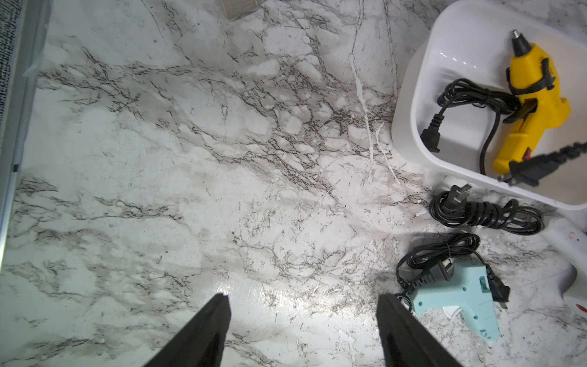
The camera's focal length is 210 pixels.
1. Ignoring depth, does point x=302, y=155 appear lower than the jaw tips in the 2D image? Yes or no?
No.
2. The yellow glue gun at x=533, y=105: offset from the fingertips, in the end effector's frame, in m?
Shift 0.277 m to the right, 0.060 m up and 0.195 m forward.
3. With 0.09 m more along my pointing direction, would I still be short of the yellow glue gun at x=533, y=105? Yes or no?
Yes.
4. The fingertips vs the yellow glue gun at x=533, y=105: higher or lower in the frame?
The fingertips are lower in the frame.
